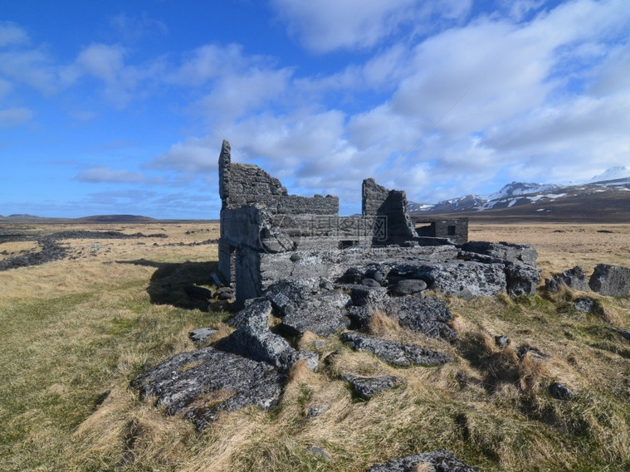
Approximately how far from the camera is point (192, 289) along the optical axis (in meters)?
13.9

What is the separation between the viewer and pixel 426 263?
983 cm

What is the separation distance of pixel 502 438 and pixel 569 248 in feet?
110

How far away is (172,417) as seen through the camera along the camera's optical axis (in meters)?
4.37

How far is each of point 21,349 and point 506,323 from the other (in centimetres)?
1164

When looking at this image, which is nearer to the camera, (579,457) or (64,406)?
(579,457)

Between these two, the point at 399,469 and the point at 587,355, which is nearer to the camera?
the point at 399,469

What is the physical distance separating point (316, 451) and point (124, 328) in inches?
331

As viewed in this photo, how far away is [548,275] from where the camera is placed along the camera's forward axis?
12013 millimetres

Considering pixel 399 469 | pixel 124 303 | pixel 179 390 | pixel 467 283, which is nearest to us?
pixel 399 469

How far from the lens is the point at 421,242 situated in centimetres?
1604

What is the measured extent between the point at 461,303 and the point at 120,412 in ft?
24.3

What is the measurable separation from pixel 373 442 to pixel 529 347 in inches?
145

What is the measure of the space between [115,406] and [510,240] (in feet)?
150

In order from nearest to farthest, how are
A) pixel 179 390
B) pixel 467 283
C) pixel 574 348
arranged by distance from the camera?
pixel 179 390 < pixel 574 348 < pixel 467 283

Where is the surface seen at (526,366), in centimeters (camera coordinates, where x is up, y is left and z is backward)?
(-194, -315, -488)

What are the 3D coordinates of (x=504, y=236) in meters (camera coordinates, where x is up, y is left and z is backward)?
(-0.16, -27.96, -48.51)

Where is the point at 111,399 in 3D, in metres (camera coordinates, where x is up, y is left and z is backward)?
(-2.43, 3.01, -5.03)

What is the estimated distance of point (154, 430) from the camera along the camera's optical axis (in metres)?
4.01

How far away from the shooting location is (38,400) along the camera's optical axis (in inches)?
220

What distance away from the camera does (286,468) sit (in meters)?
3.40

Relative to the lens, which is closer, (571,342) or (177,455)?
(177,455)

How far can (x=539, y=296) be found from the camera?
30.4 ft
